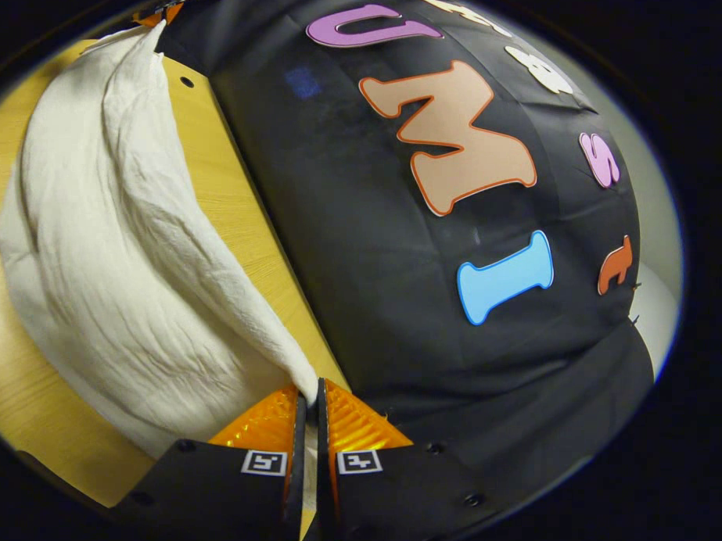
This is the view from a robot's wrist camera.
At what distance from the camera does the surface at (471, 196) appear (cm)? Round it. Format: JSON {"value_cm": 51}
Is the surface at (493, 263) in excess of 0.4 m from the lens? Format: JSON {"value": true}
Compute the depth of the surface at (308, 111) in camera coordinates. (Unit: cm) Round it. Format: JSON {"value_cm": 47}
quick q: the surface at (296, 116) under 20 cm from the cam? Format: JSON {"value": false}
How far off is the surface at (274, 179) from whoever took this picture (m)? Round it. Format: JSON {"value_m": 0.54}
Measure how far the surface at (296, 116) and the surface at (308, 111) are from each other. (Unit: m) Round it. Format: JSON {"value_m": 0.03}
